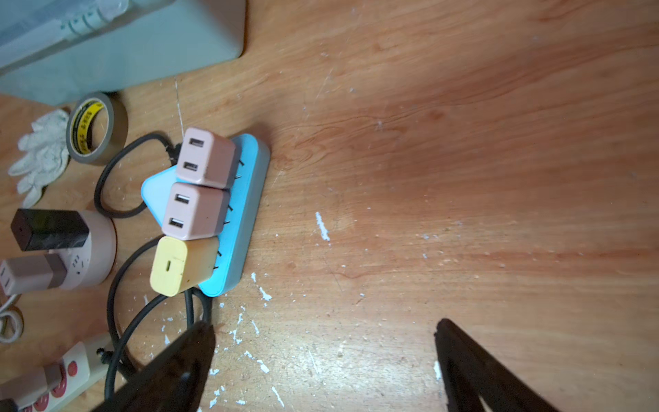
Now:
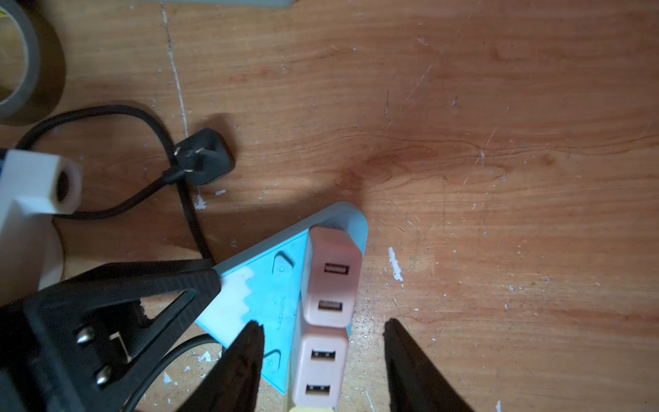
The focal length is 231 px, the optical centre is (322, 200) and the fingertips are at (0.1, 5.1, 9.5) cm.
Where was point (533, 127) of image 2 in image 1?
[418, 92]
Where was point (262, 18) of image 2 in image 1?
[226, 69]
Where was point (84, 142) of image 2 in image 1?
[133, 169]
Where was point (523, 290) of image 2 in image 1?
[438, 237]
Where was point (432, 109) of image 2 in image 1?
[336, 98]
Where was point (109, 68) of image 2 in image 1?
[148, 121]
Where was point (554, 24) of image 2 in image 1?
[419, 13]
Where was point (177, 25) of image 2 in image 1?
[182, 87]
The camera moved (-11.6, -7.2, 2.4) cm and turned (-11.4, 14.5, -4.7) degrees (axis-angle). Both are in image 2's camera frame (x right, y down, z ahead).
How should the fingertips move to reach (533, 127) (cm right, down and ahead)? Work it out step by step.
Match in image 1: (418, 92)
Lens distortion: small
With the camera's turn undone = (418, 92) rotated by (11.4, -14.5, 4.7) degrees = (372, 48)
Disparity in x = 372 - 533 = -161 px
Pixels from centre = 372 - 322 = 50 px
Depth = (focal length × move right - pixels from centre × move ahead) / disparity = (231 × (-11.6) - 50 × 2.4) / (-161) = (-2679.6 - 120) / (-161) = -2799.6 / (-161) = 17.4 cm
Right of the camera ≈ 16.0 cm
Down from the camera ≈ -5.1 cm
From the fingertips = (right, down, depth) - fingertips = (16.0, -5.1, 17.4) - (0.1, 5.1, 9.5) = (15.9, -10.2, 7.9) cm
Would the fingertips close on that exact spot? no
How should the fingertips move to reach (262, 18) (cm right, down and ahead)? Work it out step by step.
Match in image 1: (226, 69)
Lens distortion: small
With the camera's turn undone = (226, 69) rotated by (11.4, -14.5, 4.7) degrees = (140, -45)
Disparity in x = 140 - 262 = -122 px
Pixels from centre = 140 - 322 = -182 px
Depth = (focal length × move right - pixels from centre × move ahead) / disparity = (231 × (-11.6) - (-182) × 2.4) / (-122) = (-2679.6 - (-436.8)) / (-122) = -2242.8 / (-122) = 18.4 cm
Right of the camera ≈ -4.7 cm
Down from the camera ≈ -13.5 cm
From the fingertips = (right, down, depth) - fingertips = (-4.7, -13.5, 18.4) - (0.1, 5.1, 9.5) = (-4.8, -18.6, 8.9) cm
Would the fingertips close on that exact spot? no
